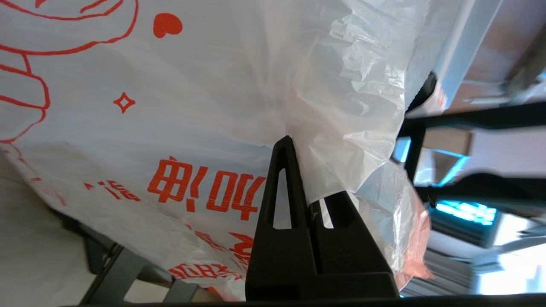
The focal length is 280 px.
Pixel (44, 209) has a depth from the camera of 63 centimeters.
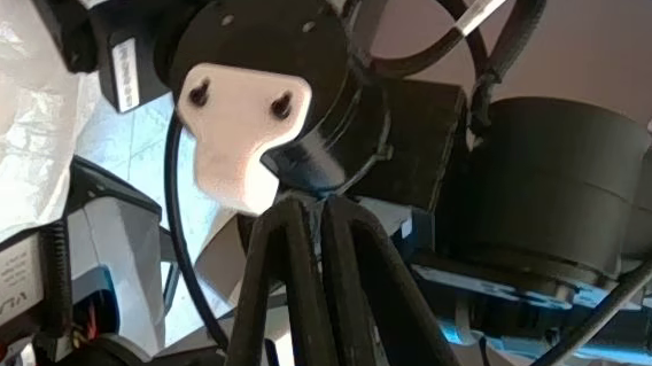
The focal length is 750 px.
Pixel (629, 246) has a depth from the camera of 32 centimeters.
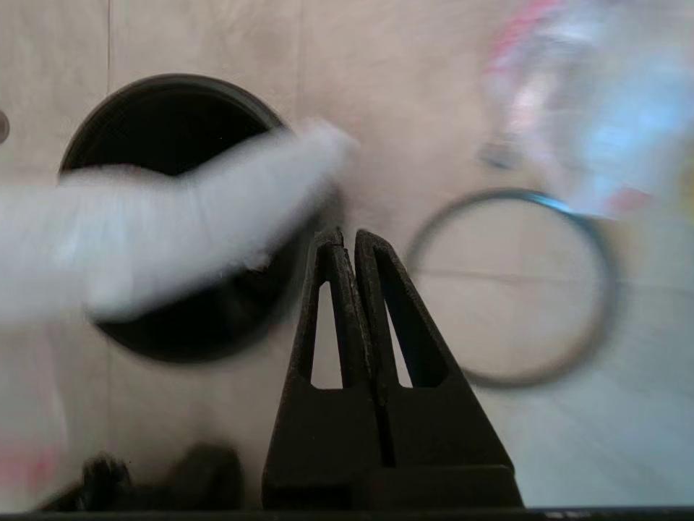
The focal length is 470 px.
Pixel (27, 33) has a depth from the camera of 67 centimeters.
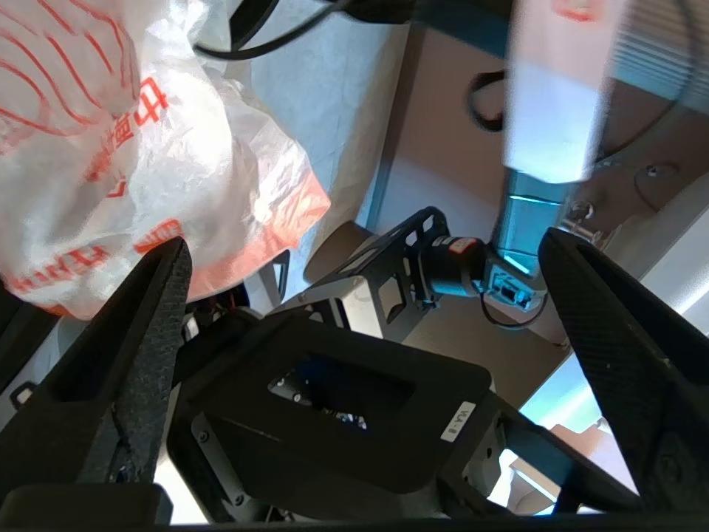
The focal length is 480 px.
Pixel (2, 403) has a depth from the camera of 45 centimeters.
